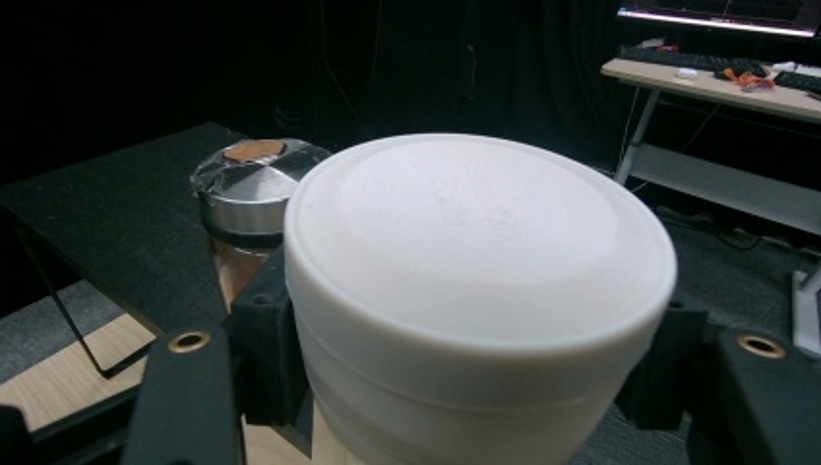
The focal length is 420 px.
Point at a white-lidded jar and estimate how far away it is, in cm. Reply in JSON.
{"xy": [481, 262], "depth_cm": 6.0}
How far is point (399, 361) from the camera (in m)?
0.053
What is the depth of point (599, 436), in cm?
19.7
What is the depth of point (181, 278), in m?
0.263
